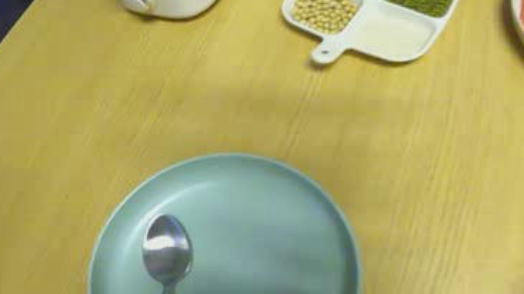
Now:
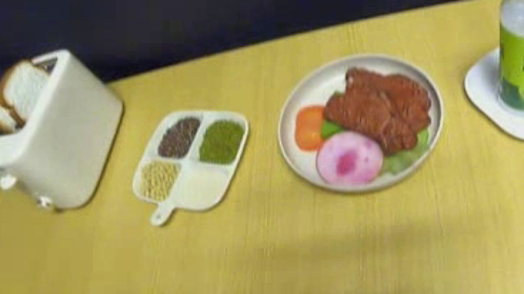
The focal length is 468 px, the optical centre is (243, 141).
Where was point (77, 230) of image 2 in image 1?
[173, 49]
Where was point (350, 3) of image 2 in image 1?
out of view
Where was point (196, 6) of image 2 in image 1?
out of view
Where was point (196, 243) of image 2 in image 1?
[369, 103]
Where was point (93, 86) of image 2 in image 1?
out of view
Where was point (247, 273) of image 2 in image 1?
[446, 162]
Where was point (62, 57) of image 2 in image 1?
out of view
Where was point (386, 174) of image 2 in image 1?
out of view
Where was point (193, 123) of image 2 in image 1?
out of view
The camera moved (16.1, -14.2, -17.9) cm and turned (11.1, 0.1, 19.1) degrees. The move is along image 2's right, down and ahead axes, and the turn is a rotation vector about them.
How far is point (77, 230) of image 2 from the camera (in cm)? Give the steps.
In image 1: (173, 49)
Lens distortion: too large to triangulate
Depth by eye ≈ 68.1 cm
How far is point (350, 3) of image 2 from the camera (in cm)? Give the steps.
In image 1: out of view, so can't triangulate
Depth by eye ≈ 71.5 cm
